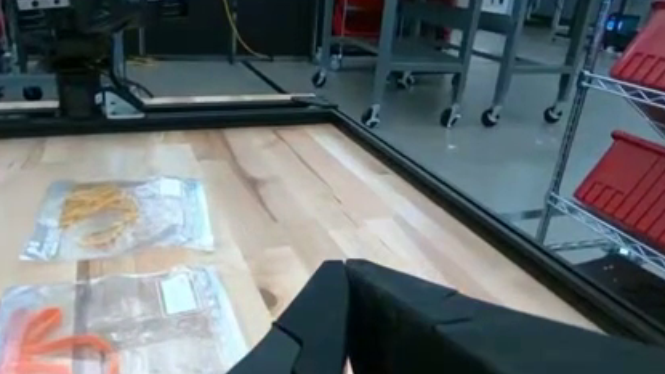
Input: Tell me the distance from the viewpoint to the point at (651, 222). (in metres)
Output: 1.266 m, roughly.
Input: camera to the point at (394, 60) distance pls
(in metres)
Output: The camera is 3.417 m from the point at (394, 60).
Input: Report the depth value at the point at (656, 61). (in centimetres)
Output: Around 123.4 cm.
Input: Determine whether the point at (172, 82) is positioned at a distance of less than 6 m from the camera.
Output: yes
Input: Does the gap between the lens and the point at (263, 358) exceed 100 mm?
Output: no
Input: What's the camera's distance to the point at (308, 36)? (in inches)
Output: I'd estimate 177.1 in.
